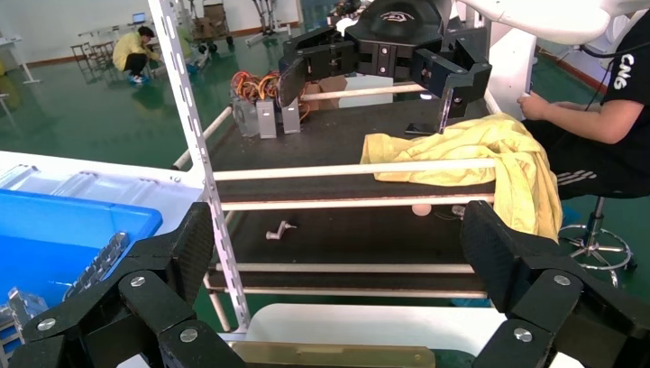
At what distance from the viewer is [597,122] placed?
3.713ft

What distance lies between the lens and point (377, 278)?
125.6cm

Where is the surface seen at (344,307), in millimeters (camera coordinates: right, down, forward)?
(39, 247, 784)

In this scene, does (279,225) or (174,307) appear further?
(279,225)

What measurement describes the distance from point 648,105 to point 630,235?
118.6 centimetres

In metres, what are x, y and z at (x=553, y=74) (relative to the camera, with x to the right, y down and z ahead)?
(2.225, -1.071, 3.898)

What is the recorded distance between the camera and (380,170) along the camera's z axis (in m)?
1.114

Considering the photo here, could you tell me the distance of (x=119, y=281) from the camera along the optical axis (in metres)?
0.104

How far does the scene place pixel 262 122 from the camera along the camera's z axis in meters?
1.529

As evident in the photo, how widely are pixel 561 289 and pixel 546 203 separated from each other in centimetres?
109.0

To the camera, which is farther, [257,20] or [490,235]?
[257,20]

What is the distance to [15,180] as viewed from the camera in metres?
0.647

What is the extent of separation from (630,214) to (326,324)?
2080mm

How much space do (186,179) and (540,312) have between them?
633 millimetres

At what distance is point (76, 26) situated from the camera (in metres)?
5.946

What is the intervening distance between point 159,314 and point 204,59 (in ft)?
21.215

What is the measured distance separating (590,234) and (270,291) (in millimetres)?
1333

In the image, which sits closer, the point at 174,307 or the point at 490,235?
the point at 174,307

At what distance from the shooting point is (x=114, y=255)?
0.465 meters

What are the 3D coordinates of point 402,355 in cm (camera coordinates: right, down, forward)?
(12.6, 28.1, 63.6)

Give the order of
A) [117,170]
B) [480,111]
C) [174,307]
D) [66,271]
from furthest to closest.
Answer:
[480,111] → [117,170] → [66,271] → [174,307]

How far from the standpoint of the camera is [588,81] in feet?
11.691

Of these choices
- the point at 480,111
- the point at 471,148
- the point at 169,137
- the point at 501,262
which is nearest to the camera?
the point at 501,262
